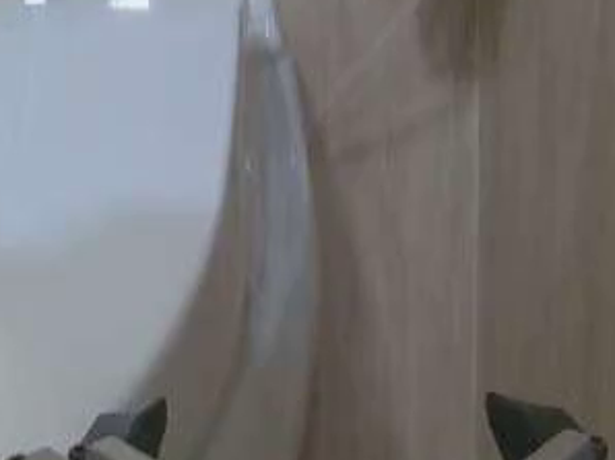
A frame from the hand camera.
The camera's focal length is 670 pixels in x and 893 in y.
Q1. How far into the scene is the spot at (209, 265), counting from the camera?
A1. about 15 inches

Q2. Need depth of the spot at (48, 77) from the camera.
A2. about 20 inches

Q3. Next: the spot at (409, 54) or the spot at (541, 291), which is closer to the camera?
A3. the spot at (541, 291)

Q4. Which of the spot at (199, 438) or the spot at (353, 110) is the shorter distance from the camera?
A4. the spot at (199, 438)

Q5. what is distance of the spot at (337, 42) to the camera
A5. about 35 inches

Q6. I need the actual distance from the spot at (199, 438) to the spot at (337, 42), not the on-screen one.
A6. about 23 inches

